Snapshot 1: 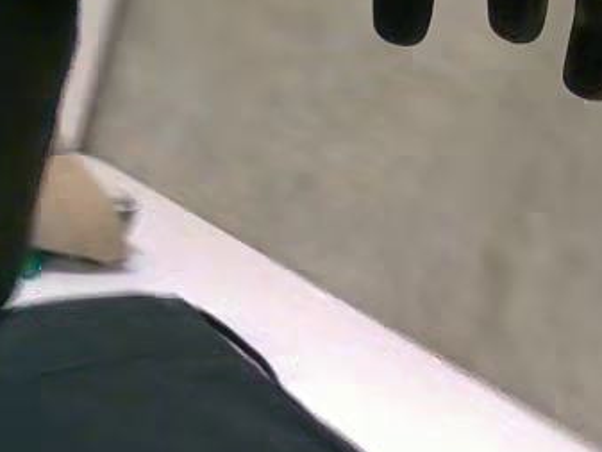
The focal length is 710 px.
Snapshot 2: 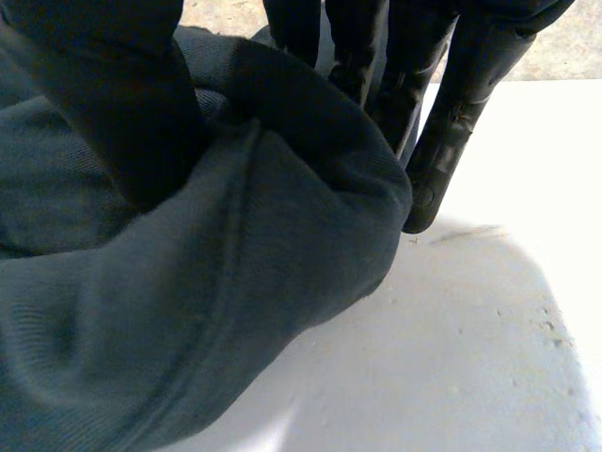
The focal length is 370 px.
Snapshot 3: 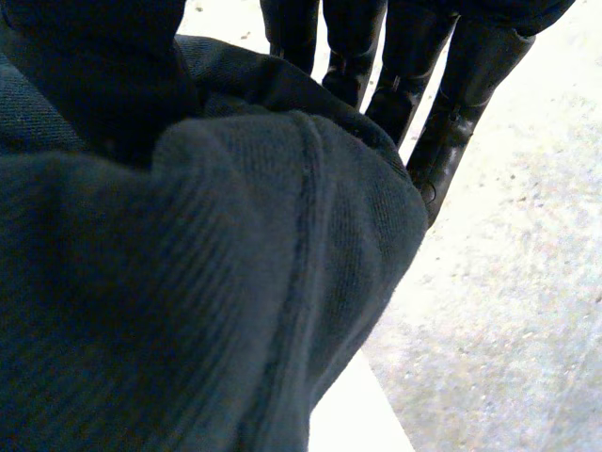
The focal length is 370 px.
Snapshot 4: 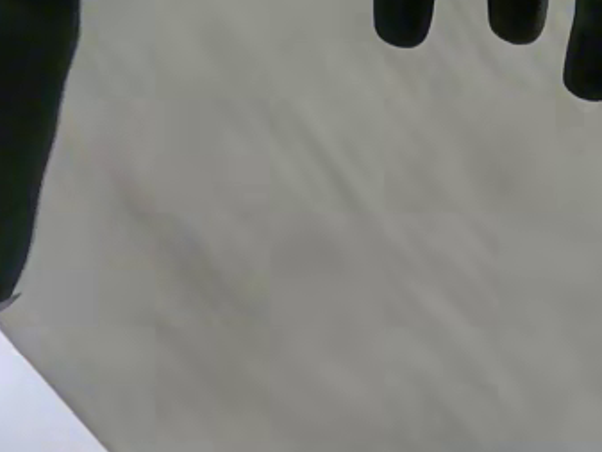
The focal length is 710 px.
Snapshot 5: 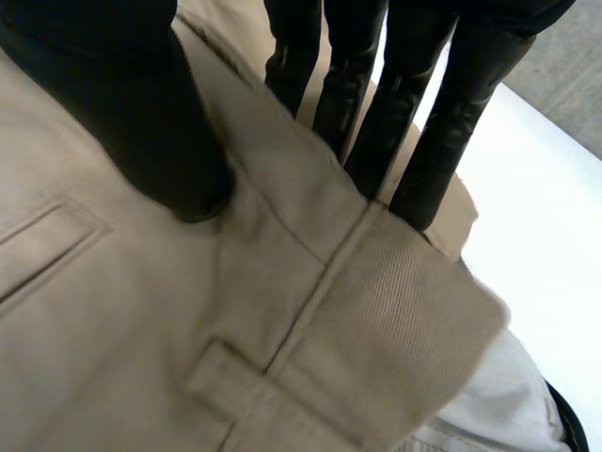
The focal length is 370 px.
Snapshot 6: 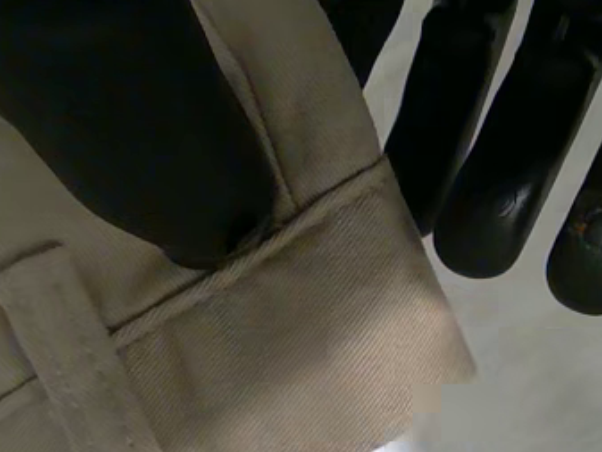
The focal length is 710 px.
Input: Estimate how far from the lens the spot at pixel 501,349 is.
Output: The spot at pixel 501,349 is at a depth of 57.1 centimeters.
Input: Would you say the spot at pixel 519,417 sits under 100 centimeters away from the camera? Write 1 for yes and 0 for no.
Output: 1
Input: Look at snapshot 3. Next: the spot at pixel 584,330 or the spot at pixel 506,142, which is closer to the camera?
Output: Between the spot at pixel 584,330 and the spot at pixel 506,142, the one more in the foreground is the spot at pixel 506,142.
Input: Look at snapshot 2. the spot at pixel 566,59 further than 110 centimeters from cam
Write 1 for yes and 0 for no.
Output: 0
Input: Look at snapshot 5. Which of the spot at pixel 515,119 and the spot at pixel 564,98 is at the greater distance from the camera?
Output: Of the spot at pixel 515,119 and the spot at pixel 564,98, the one farther from the camera is the spot at pixel 564,98.
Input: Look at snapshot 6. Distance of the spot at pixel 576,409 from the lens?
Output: The estimated depth of the spot at pixel 576,409 from the camera is 53.9 centimeters.
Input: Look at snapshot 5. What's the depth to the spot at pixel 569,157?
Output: The depth of the spot at pixel 569,157 is 42.4 centimeters.
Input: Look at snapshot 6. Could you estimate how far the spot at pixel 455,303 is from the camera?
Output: The spot at pixel 455,303 lies at roughly 59.3 centimeters from the camera.
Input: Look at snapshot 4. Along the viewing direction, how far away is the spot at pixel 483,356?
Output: In camera coordinates, the spot at pixel 483,356 has a depth of 56.3 centimeters.
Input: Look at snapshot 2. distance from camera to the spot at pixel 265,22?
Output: Relative to the camera, the spot at pixel 265,22 sits at a depth of 64.5 centimeters.
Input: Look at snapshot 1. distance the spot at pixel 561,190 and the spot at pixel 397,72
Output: Measured in 3D, the distance from the spot at pixel 561,190 to the spot at pixel 397,72 is 21.1 centimeters.
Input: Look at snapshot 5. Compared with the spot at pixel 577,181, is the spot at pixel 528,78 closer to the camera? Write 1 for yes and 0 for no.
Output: 0
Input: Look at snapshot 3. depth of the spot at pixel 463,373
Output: The estimated depth of the spot at pixel 463,373 from the camera is 61.7 centimeters.
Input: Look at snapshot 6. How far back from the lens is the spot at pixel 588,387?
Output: The camera sees the spot at pixel 588,387 at a depth of 53.5 centimeters.
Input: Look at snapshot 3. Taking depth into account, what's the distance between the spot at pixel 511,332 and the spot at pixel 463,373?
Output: A string stretched from the spot at pixel 511,332 to the spot at pixel 463,373 would measure 10.5 centimeters.
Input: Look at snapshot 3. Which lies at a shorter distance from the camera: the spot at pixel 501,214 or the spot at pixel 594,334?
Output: Between the spot at pixel 501,214 and the spot at pixel 594,334, the one more in the foreground is the spot at pixel 501,214.
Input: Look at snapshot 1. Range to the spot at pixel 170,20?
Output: In camera coordinates, the spot at pixel 170,20 has a depth of 91.3 centimeters.
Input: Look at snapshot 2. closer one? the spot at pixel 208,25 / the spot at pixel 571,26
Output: Measured from the camera, the closer of the spot at pixel 208,25 and the spot at pixel 571,26 is the spot at pixel 571,26.
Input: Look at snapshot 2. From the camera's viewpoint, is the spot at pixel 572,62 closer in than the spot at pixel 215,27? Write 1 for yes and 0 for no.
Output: 1
